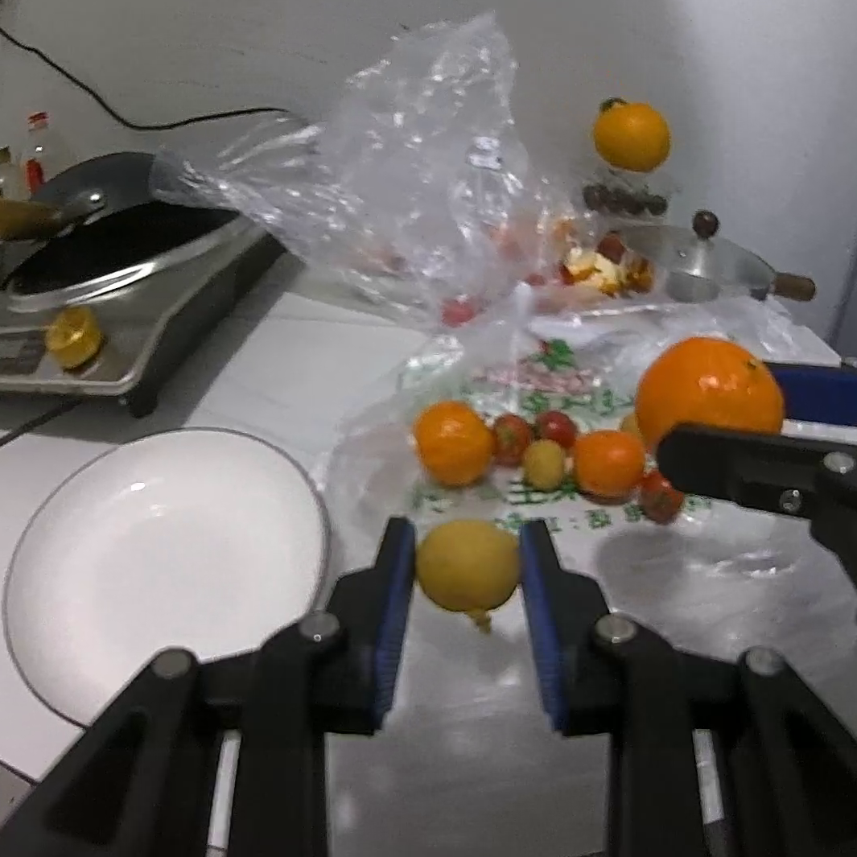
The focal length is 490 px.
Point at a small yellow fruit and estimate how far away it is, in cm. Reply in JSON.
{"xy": [468, 565], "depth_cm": 11.0}
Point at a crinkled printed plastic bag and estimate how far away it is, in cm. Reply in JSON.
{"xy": [547, 376], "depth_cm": 31.9}
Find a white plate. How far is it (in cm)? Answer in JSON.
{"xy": [64, 617], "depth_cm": 16.6}
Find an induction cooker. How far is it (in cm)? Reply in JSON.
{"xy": [88, 327], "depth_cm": 23.7}
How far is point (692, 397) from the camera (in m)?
0.117
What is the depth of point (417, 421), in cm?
26.0
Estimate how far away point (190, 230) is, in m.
0.369
